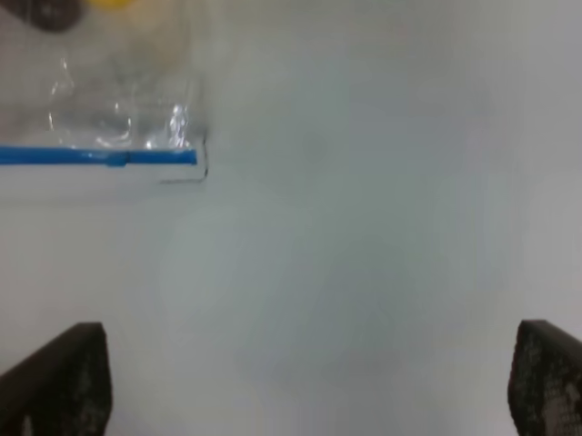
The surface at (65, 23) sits 41.5 centimeters from the camera.
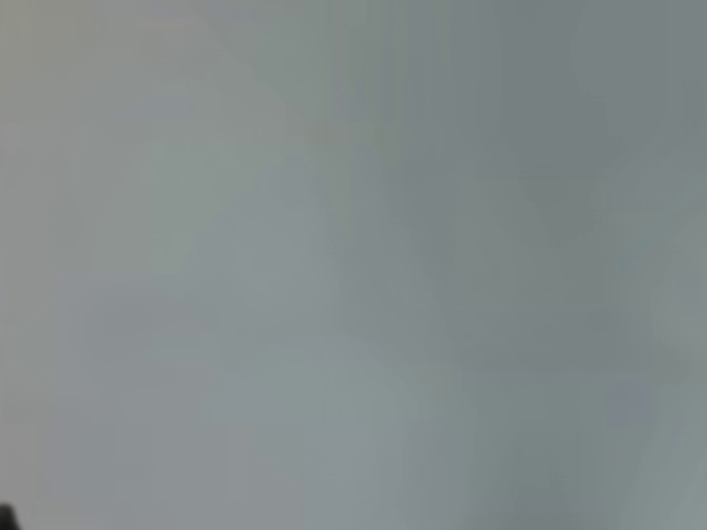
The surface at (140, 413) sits 24.5 centimeters from the camera.
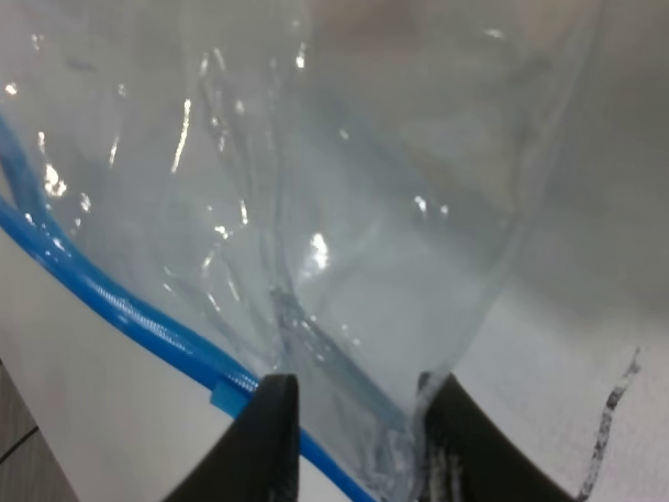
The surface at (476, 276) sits 13.5 centimeters from the camera.
